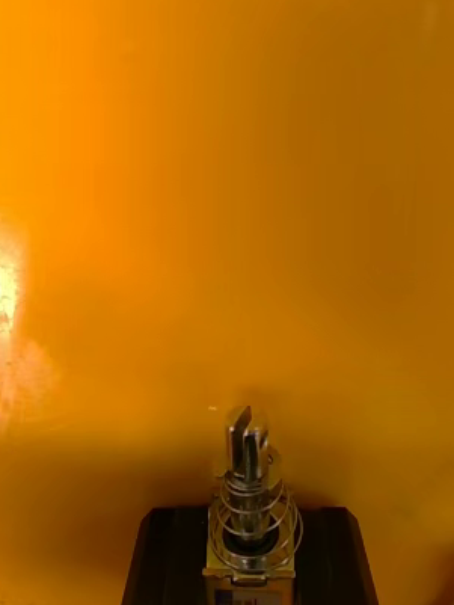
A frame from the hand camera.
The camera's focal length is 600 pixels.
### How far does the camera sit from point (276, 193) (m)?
about 0.069 m

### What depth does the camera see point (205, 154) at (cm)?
about 6.6 cm

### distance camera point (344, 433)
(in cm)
about 9.2 cm

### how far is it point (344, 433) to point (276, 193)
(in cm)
about 4.2 cm

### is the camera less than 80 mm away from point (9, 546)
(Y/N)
N

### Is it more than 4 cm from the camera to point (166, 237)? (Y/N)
Y

